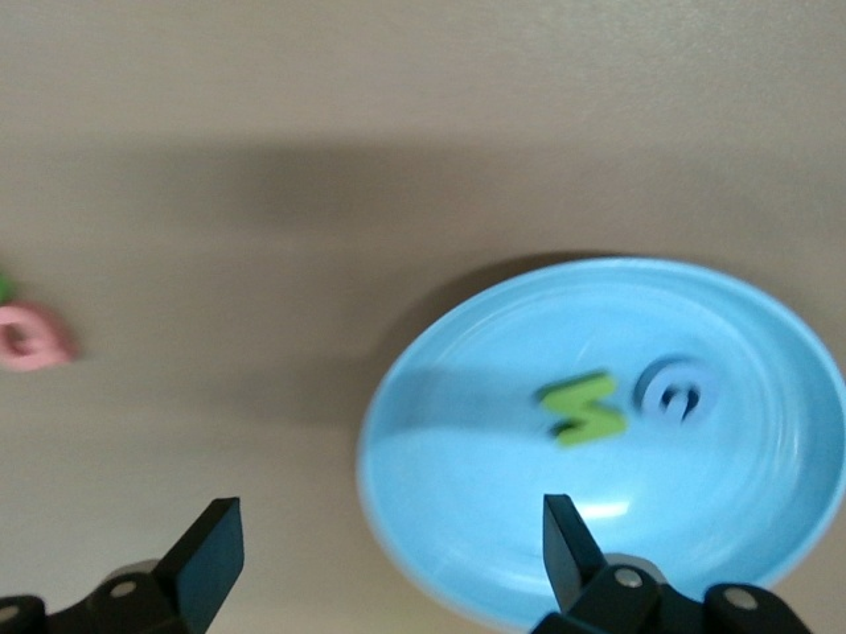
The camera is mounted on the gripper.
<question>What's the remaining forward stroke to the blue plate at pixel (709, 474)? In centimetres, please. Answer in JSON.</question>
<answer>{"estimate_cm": 6.2}</answer>
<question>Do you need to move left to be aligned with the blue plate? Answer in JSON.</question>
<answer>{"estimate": false}</answer>
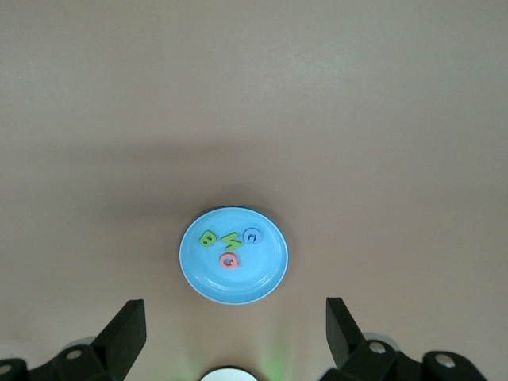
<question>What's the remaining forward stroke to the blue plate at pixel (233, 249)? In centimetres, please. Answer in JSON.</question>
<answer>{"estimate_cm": 39.9}</answer>
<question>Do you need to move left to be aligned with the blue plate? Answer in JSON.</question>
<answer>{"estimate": true}</answer>
